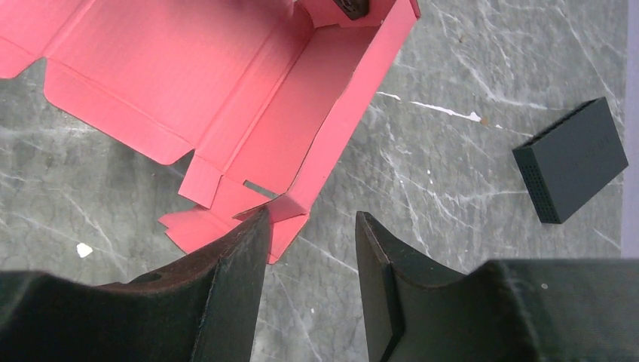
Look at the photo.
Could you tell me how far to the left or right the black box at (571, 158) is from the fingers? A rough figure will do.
right by 0.30 m
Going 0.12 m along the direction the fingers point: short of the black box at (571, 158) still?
yes
